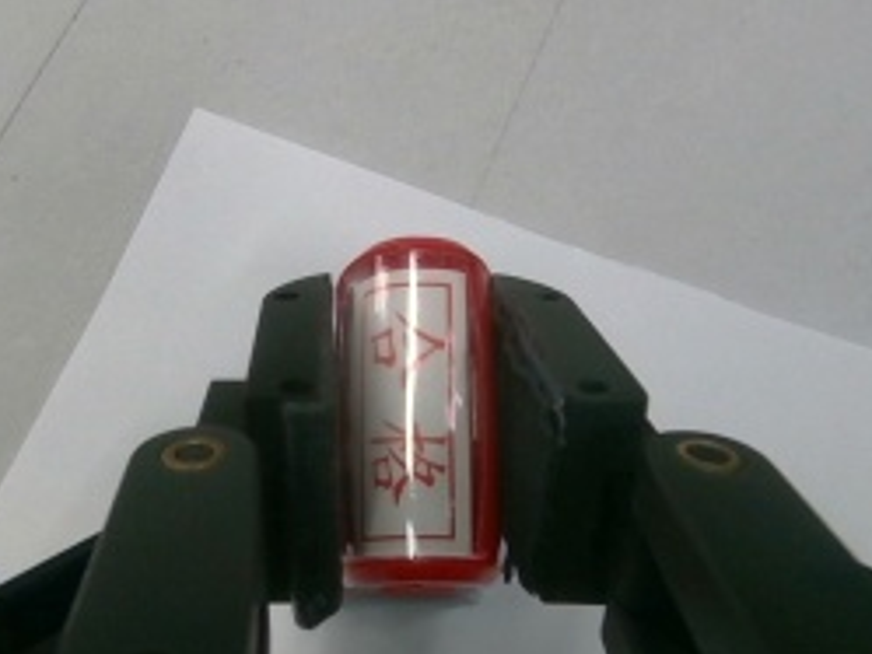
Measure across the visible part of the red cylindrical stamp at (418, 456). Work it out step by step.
Real span ≈ 4.8 cm
Endpoints: (413, 239), (422, 592)
Span in the image = sqrt((422 - 413)^2 + (592 - 239)^2) = 353 px
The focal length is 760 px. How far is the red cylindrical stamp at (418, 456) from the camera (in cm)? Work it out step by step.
Distance from the camera = focal length * real span / span in the image = 760 * 4.8 / 353 = 10.3 cm
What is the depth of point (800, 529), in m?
0.068
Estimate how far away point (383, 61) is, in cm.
15.4
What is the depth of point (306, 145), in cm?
14.9
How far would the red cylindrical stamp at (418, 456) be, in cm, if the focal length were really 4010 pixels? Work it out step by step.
Distance from the camera = focal length * real span / span in the image = 4010 * 4.8 / 353 = 54.5 cm
